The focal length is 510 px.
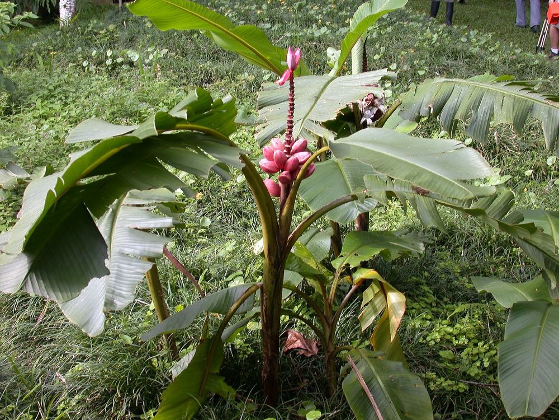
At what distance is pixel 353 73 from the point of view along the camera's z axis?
9.97 ft

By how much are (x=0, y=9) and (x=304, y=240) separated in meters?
3.79

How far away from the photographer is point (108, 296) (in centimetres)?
142

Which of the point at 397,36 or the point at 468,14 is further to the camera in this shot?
the point at 468,14

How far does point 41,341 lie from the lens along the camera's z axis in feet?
9.18

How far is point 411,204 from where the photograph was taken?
1.75 m

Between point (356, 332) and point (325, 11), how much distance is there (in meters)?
6.16

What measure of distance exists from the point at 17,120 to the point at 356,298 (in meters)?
4.26

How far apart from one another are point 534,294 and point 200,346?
1.54 m

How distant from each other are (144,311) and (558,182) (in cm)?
349

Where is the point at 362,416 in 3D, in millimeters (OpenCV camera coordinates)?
(324, 803, 1974)

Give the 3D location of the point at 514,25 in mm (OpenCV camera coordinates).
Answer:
(4813, -3771, 10367)

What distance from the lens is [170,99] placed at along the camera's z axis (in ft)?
17.5

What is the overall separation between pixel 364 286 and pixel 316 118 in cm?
131

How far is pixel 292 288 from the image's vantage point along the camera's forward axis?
7.25ft

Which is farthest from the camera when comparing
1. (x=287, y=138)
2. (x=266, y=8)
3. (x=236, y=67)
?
(x=266, y=8)

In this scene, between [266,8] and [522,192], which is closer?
[522,192]

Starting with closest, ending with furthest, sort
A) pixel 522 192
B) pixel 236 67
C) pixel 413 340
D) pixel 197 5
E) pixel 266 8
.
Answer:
pixel 197 5 < pixel 413 340 < pixel 522 192 < pixel 236 67 < pixel 266 8

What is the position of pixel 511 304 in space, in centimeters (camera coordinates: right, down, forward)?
(101, 41, 220)

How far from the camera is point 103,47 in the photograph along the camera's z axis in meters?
6.92

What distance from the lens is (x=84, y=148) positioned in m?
4.63

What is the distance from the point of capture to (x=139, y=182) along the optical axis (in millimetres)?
1493

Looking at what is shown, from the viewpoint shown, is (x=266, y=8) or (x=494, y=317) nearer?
(x=494, y=317)
